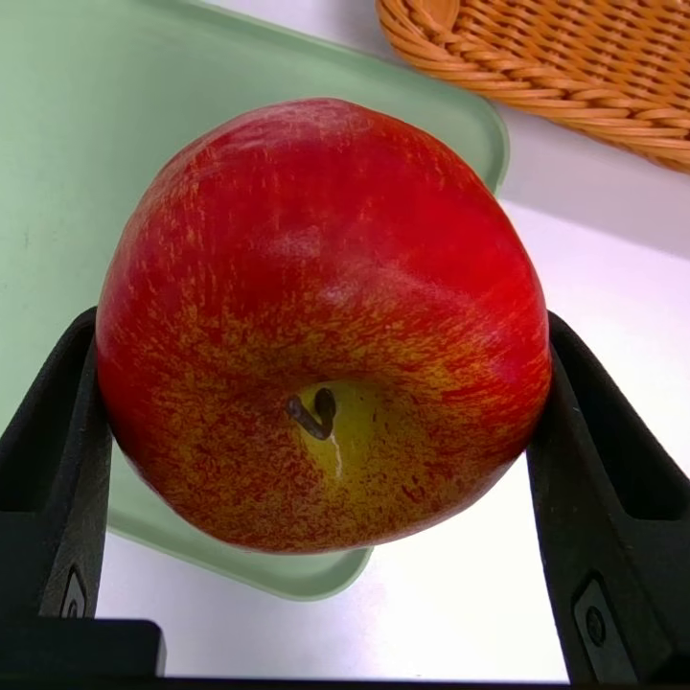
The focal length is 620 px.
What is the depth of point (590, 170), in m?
0.314
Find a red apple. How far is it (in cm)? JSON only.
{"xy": [323, 325], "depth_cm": 7.8}
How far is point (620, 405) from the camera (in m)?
0.090
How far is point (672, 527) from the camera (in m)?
0.073
